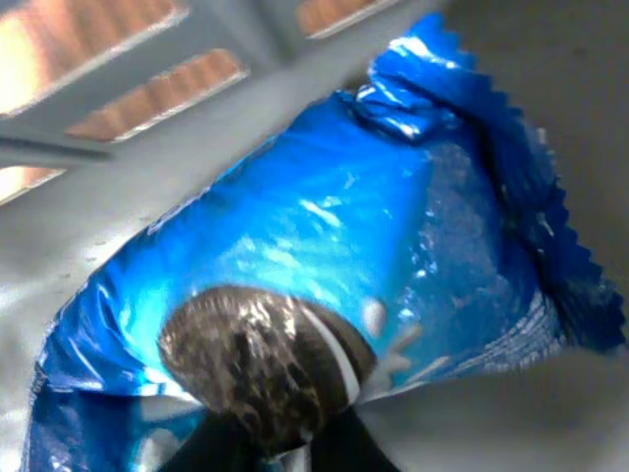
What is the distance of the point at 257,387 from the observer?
0.240 feet

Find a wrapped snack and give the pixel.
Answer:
(379, 262)

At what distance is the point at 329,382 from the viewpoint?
7.2cm

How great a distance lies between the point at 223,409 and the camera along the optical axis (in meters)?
0.070

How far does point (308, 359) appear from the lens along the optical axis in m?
0.073

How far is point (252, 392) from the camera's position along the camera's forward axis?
0.073 metres

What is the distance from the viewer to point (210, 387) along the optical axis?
75 millimetres
